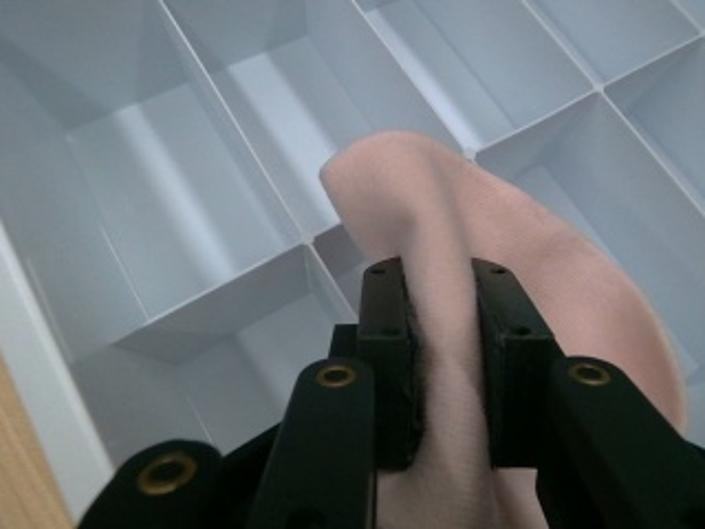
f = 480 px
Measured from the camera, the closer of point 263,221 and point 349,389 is point 349,389.
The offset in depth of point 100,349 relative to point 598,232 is -7.9 cm.
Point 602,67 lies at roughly 22.3 cm from the camera.
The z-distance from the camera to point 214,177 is 20.2 cm.
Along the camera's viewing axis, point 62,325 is 10.8 cm out.
